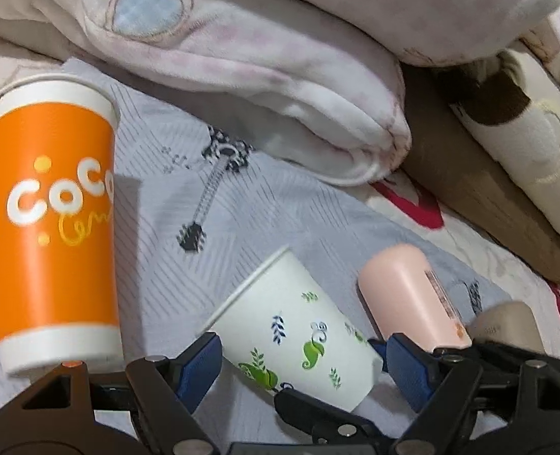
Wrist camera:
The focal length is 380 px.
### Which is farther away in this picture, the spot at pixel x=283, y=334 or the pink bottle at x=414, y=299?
pink bottle at x=414, y=299

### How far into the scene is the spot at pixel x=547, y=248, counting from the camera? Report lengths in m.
0.551

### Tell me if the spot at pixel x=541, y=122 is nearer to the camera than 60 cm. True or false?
True

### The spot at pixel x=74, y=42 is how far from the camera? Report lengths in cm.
25.8

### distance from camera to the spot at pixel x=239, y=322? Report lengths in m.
0.150

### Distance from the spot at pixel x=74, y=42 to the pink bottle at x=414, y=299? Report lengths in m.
0.342

